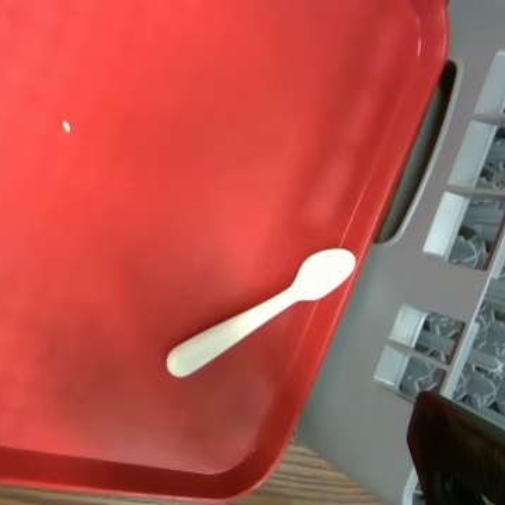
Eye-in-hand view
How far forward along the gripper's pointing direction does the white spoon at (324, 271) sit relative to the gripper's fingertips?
About 22.1 cm along the axis.

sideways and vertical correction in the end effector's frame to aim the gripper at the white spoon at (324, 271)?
It's 9.6 cm right and 8.5 cm down.

